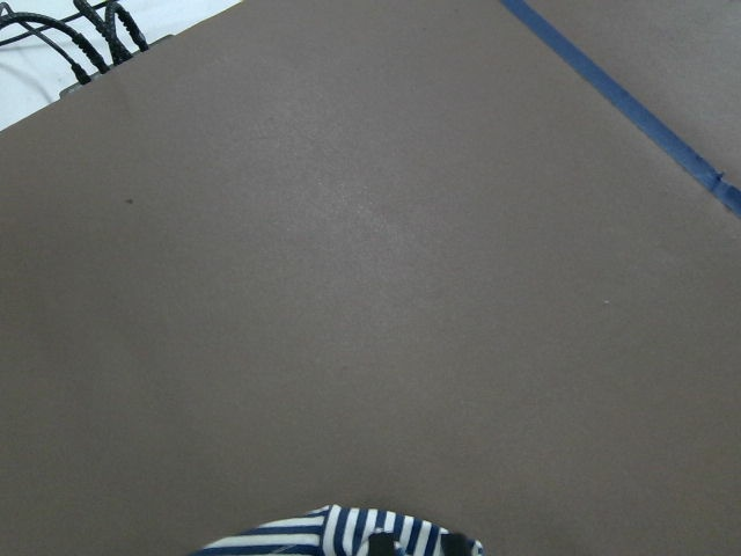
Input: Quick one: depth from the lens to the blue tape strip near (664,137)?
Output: 24.4 cm
